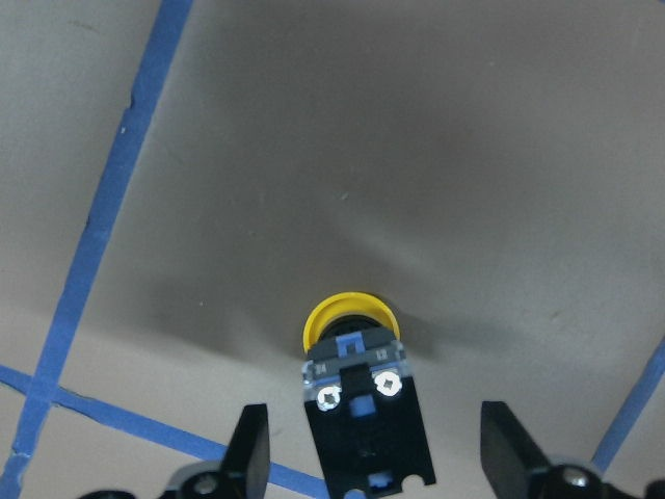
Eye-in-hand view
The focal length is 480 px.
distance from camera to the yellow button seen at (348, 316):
186 mm
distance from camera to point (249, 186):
185 mm
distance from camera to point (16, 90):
174 mm
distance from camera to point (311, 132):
182 mm
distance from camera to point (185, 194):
184 mm
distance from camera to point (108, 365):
196 mm
